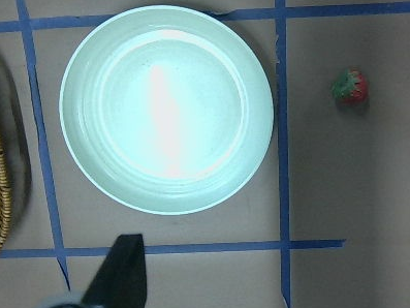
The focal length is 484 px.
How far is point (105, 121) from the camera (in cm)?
46.4
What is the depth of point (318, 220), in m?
0.50
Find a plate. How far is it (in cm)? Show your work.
Pixel: (166, 107)
Edge pixels: (59, 110), (272, 110)
Span in the image = 272 - 59 = 213 px
True span ≈ 19.8 cm
Distance from the camera = focal length × true span / span in the image = 484 × 19.8 / 213 = 45.0 cm
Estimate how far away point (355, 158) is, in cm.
48.3
